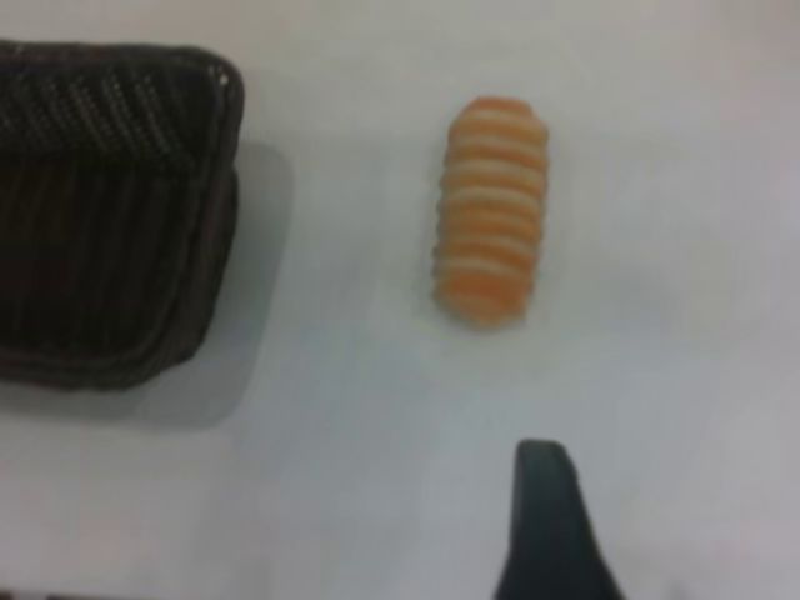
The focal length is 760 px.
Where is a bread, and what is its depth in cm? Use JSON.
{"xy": [489, 206], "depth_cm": 42.8}
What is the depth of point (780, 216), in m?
0.449
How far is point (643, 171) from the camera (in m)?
0.471
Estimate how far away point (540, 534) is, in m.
0.096
